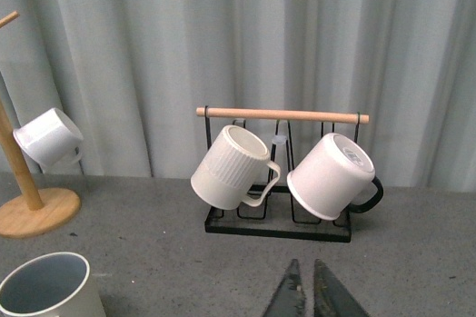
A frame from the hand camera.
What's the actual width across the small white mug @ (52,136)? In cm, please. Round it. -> 8 cm.
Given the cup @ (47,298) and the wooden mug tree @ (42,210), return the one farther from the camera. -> The wooden mug tree.
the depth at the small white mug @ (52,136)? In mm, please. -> 529 mm.
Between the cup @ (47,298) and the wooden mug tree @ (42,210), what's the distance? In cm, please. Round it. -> 28 cm.
